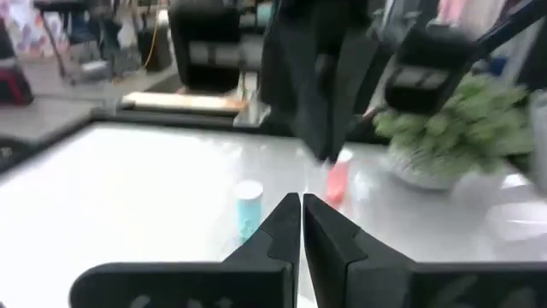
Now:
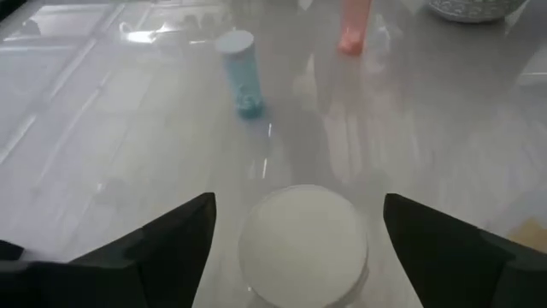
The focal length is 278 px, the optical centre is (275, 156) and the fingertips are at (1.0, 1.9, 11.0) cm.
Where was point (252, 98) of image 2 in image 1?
[253, 229]
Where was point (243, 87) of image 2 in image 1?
[247, 221]
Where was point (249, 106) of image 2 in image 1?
[250, 236]
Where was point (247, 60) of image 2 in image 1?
[256, 203]
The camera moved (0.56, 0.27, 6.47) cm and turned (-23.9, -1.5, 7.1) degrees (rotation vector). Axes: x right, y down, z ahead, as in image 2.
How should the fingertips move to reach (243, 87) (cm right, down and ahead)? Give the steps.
Match in image 1: (247, 221)
Lens distortion: small
Corrected for the turn = (247, 221) rotated by (23.9, 1.5, -7.1) degrees = (256, 106)
Disparity in y = 106 - 87 = 19 px
Pixels from centre = 106 - 156 = -50 px
Depth = (focal length * move down - pixels from centre * move ahead) / disparity = (278 * 0.27 - (-50) * 6.47) / 19 = (75.06 - (-323.5)) / 19 = 398.56 / 19 = 21.0 cm
Right of the camera = (x - centre x) * depth / focal length = (243 - 275) * 21.0 / 278 = -2.4 cm
Down from the camera = (y - centre y) * depth / focal length = (87 - 156) * 21.0 / 278 = -5.2 cm
From the fingertips = (right, down, depth) - fingertips = (-2.4, -5.2, 21.0) - (1.0, 1.9, 11.0) = (-3.4, -7.1, 10.0) cm
Is that point where the fingertips would close? no
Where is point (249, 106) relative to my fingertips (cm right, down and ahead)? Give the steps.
Match in image 1: (250, 236)
Lens distortion: small
Corrected for the turn = (250, 236) rotated by (23.9, 1.5, -7.1) degrees = (261, 120)
Disparity in y = 120 - 106 = 14 px
Pixels from centre = 120 - 156 = -36 px
Depth = (focal length * move down - pixels from centre * move ahead) / disparity = (278 * 0.27 - (-36) * 6.47) / 14 = (75.06 - (-232.92)) / 14 = 307.98 / 14 = 22.0 cm
Right of the camera = (x - centre x) * depth / focal length = (249 - 275) * 22.0 / 278 = -2.1 cm
Down from the camera = (y - centre y) * depth / focal length = (106 - 156) * 22.0 / 278 = -4.0 cm
From the fingertips = (right, down, depth) - fingertips = (-2.1, -4.0, 22.0) - (1.0, 1.9, 11.0) = (-3.1, -5.9, 11.0) cm
Is that point where the fingertips would close? no
